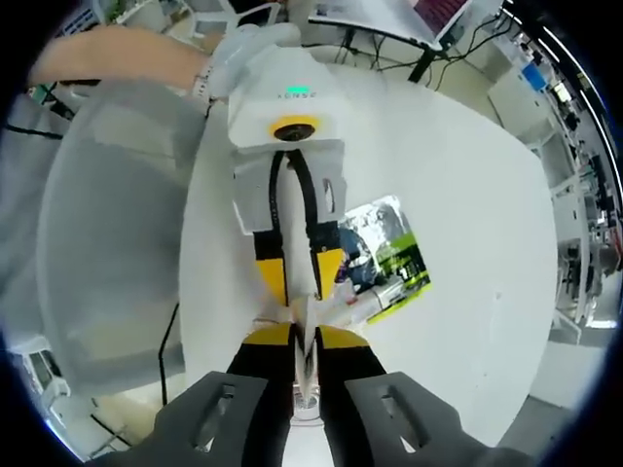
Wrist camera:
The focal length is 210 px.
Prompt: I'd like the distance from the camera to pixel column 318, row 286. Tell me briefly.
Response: Roughly 17.4 centimeters from the viewpoint.

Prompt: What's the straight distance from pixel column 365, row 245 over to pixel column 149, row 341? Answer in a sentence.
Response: That's roughly 34.4 centimeters.

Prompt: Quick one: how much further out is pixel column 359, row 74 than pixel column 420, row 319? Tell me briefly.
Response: About 6.2 centimeters.

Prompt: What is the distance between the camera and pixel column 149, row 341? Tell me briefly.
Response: Around 20.2 centimeters.

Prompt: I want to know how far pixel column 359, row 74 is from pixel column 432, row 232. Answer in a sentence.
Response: The distance is about 34.9 centimeters.

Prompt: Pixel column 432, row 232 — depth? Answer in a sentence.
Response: I'd say 28.8 centimeters.

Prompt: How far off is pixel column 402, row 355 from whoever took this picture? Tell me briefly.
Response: Approximately 25.7 centimeters.

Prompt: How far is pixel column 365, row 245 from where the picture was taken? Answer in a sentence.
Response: That's 27.0 centimeters.

